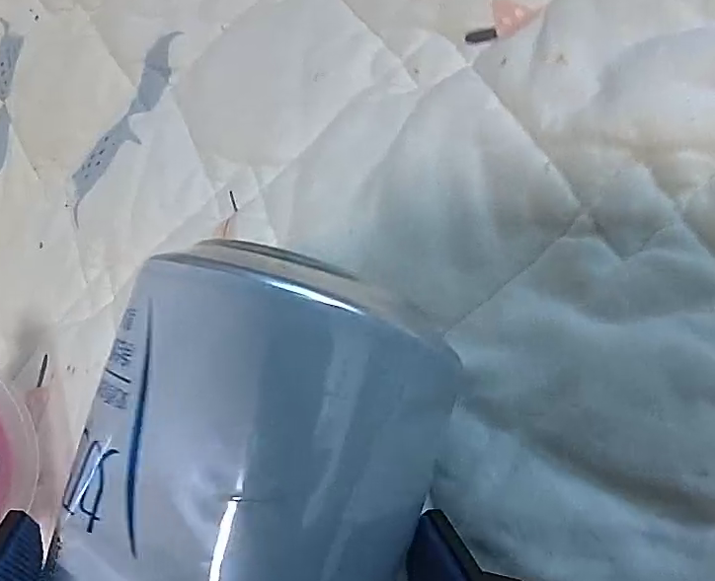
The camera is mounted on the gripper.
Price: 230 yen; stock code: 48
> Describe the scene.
A shiny, silvery-blue cylinder with dark blue markings sits between two dark gripper tips. Behind it is a pale quilted fabric with grey and pinkish printed shapes. Part of something round and pink shows at the left edge.
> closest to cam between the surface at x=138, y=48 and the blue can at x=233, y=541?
blue can at x=233, y=541
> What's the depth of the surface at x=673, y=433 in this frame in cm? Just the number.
9.7
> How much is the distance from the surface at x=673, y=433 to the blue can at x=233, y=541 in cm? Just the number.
7.8
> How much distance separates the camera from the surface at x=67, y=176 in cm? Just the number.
25.1
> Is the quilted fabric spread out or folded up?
Spread out, slightly rumpled
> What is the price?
230 yen
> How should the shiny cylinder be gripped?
Hold it by its sides with gentle, even pressure so it doesn't dent or slip.
